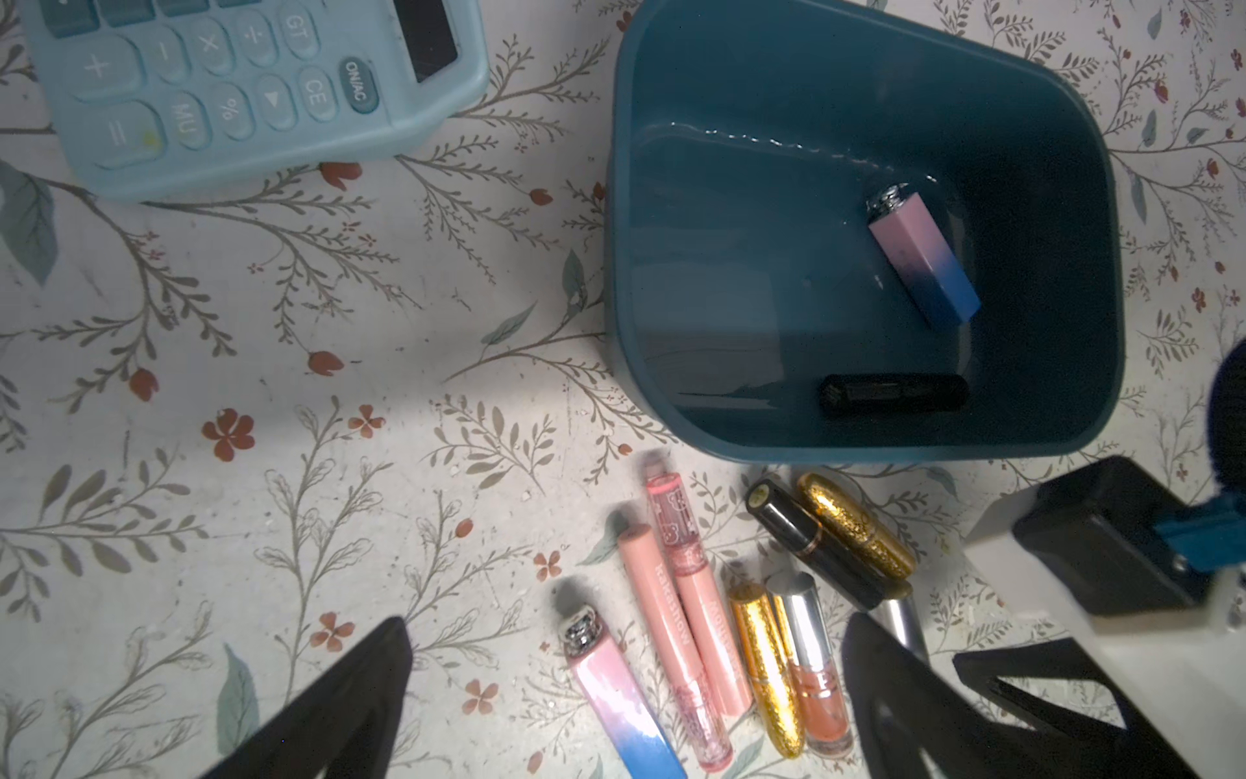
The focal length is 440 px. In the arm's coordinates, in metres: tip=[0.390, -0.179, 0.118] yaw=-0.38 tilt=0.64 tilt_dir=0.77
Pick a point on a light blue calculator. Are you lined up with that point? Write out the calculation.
Light blue calculator: at (196, 93)
Spot straight below the gripper: (557, 537)
Error right in the image: about -0.128 m
Error up in the image: about 0.151 m
Image right, in the arm's axes = (cos(yaw), sin(yaw)) = (cos(-0.38), sin(-0.38)) = (0.929, -0.371)
Image up, in the arm's axes = (-sin(yaw), cos(yaw)) = (0.371, 0.929)
Move = error right * image right + error up * image up = -0.128 * (0.929, -0.371) + 0.151 * (0.371, 0.929) = (-0.063, 0.188) m
Target = tip + move = (0.390, -0.179) + (-0.063, 0.188) = (0.327, 0.009) m
Distance to move = sqrt((-0.063)^2 + 0.188^2) = 0.198 m
Lined up (within 0.02 m)? 0.198 >= 0.02, so no
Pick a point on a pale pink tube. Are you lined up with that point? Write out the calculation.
Pale pink tube: at (668, 498)
Spot straight below the gripper: (557, 537)
Error right in the image: about 0.047 m
Error up in the image: about 0.015 m
Image right, in the arm's axes = (cos(yaw), sin(yaw)) = (cos(-0.38), sin(-0.38)) = (0.929, -0.371)
Image up, in the arm's axes = (-sin(yaw), cos(yaw)) = (0.371, 0.929)
Move = error right * image right + error up * image up = 0.047 * (0.929, -0.371) + 0.015 * (0.371, 0.929) = (0.049, -0.004) m
Target = tip + move = (0.390, -0.179) + (0.049, -0.004) = (0.439, -0.183) m
Distance to move = sqrt(0.049^2 + (-0.004)^2) = 0.049 m
Lined up (within 0.02 m)? 0.049 >= 0.02, so no
